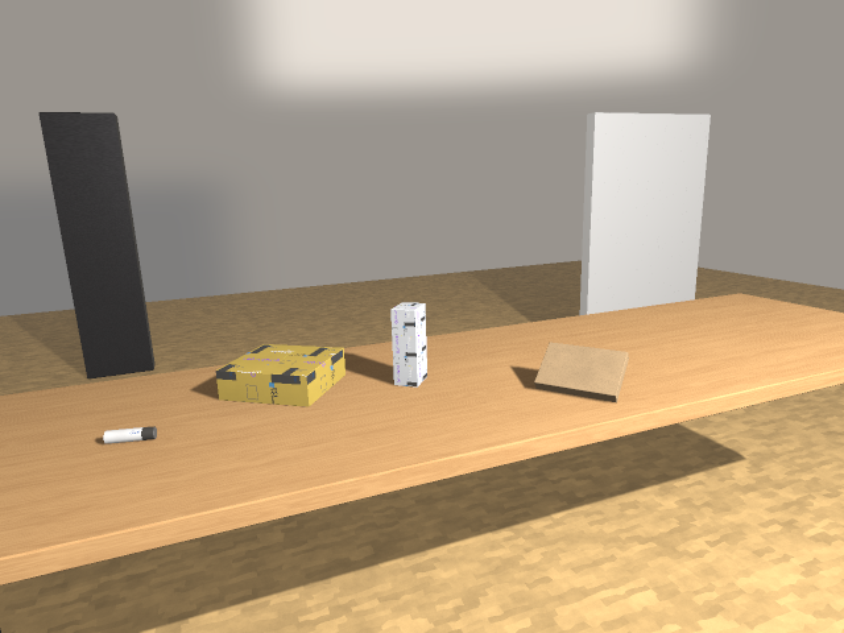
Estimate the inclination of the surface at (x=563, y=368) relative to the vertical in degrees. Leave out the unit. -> 55
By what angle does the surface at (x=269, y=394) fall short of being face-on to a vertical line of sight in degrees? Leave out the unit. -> 90
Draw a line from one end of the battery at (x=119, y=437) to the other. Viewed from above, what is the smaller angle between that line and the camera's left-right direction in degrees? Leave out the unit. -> 9
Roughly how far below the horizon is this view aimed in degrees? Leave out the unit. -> 14
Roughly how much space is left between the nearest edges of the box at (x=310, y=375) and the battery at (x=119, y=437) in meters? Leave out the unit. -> 0.137
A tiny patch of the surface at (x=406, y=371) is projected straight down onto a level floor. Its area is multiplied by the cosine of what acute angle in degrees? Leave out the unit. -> 90
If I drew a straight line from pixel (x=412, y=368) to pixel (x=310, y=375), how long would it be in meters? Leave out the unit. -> 0.173
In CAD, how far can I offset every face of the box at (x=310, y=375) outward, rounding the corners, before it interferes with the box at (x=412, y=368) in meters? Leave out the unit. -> 0.105
